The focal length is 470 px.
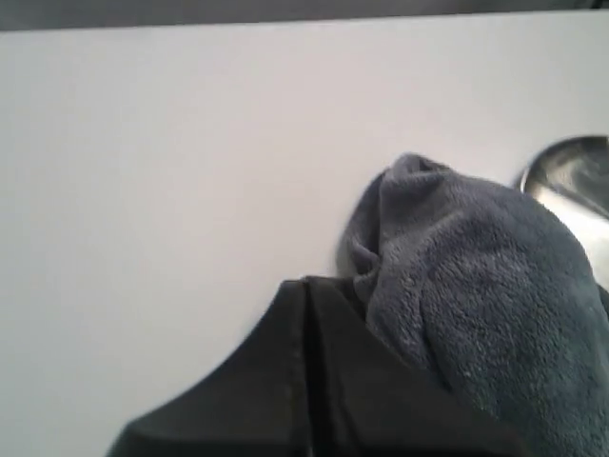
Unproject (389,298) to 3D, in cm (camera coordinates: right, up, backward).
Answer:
(6.2, -6.5, -33.5)

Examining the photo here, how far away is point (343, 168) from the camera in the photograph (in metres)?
0.50

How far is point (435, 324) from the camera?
31.7 cm

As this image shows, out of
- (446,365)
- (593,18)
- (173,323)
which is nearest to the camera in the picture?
(446,365)

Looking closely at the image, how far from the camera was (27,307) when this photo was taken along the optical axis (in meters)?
0.39

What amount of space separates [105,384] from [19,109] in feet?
1.05

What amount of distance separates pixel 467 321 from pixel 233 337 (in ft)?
0.60

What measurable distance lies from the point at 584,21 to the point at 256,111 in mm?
521

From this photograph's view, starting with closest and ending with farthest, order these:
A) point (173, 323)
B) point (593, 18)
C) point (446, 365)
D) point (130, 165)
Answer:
1. point (446, 365)
2. point (173, 323)
3. point (130, 165)
4. point (593, 18)

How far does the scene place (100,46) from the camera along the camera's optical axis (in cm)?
57.7

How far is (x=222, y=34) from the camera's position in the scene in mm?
612

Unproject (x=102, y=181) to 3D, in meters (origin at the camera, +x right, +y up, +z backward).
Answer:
(-0.196, 0.026, -0.462)

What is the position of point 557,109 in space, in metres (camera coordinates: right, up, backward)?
(0.312, 0.121, -0.580)

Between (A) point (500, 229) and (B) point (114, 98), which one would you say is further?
(B) point (114, 98)

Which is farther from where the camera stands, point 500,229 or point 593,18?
point 593,18

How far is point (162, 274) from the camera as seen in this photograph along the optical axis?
0.41 meters

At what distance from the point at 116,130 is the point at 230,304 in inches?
9.31

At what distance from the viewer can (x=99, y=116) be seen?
511 mm

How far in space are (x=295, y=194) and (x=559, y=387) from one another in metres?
0.28

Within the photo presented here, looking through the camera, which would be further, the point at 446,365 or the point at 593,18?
the point at 593,18

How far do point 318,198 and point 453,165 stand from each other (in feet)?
0.52

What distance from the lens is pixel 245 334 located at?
38.4 cm

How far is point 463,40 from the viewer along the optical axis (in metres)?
0.65
